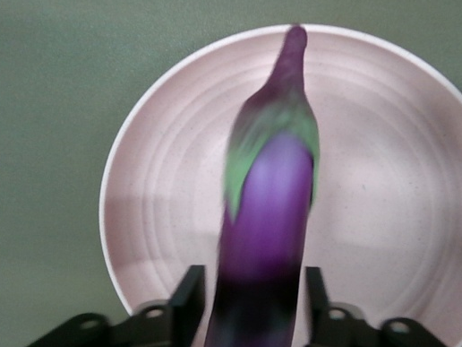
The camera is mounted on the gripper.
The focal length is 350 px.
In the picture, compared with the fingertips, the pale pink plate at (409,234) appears higher.
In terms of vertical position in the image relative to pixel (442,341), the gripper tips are further up.
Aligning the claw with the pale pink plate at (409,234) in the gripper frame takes 79 mm right and 26 mm up.
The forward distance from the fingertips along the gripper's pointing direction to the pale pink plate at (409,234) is 16 mm.
